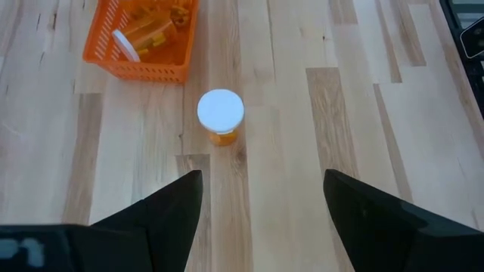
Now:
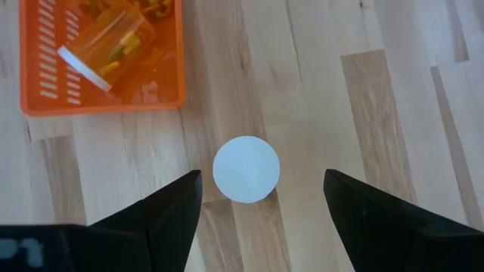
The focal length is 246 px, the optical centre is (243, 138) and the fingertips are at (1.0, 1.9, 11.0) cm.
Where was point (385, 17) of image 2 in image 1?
[340, 47]
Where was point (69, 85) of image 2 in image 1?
[113, 52]
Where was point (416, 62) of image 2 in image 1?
[362, 79]
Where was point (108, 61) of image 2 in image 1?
[141, 47]
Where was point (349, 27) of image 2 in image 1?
[313, 50]
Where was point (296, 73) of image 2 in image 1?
[271, 74]
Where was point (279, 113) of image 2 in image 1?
[255, 98]
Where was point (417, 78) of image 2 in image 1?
[363, 90]
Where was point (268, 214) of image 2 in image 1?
[237, 170]
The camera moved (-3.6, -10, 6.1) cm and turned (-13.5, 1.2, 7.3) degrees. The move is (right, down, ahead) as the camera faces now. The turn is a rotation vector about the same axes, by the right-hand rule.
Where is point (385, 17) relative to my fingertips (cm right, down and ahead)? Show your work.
Match in image 1: (340, 47)
Lens distortion: small
With the camera's turn undone = (340, 47) rotated by (13.5, -1.2, -7.3) degrees = (329, -39)
Parallax in x = 329 - 385 = -56 px
Pixels from centre = 329 - 243 = 86 px
Depth = (focal length × move right - pixels from centre × move ahead) / parallax = (246 × (-3.6) - 86 × 6.1) / (-56) = (-885.6 - 524.6) / (-56) = -1410.2 / (-56) = 25.2 cm
Right of the camera ≈ 14.7 cm
Down from the camera ≈ -12.5 cm
From the fingertips = (right, down, depth) - fingertips = (14.7, -12.5, 25.2) - (1.0, 1.9, 11.0) = (13.7, -14.4, 14.2) cm
Would closing now pinch that exact spot? no
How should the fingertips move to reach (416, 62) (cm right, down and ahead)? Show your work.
Match in image 1: (362, 79)
Lens distortion: small
With the camera's turn undone = (362, 79) rotated by (13.5, -1.2, -7.3) degrees = (354, -3)
Parallax in y = -3 - 62 = -65 px
Pixels from centre = -3 - 138 = -141 px
Depth = (focal length × move down - pixels from centre × move ahead) / parallax = (246 × (-10) - (-141) × 6.1) / (-65) = (-2460 - (-860.1)) / (-65) = -1599.9 / (-65) = 24.6 cm
Right of the camera ≈ 17.5 cm
Down from the camera ≈ -7.7 cm
From the fingertips = (right, down, depth) - fingertips = (17.5, -7.7, 24.6) - (1.0, 1.9, 11.0) = (16.5, -9.6, 13.6) cm
Would closing now pinch that exact spot? no
